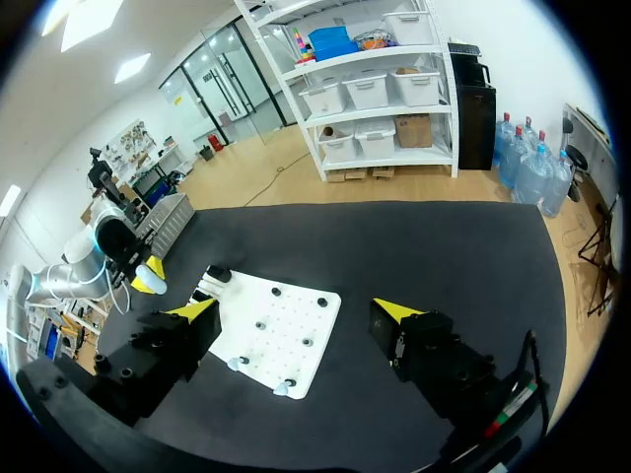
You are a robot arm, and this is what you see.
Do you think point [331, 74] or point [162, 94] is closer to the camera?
point [331, 74]
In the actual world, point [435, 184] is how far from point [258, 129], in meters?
3.25 m
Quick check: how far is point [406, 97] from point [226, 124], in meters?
3.81 m
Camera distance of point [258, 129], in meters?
3.52 m
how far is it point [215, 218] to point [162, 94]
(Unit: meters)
5.05 m
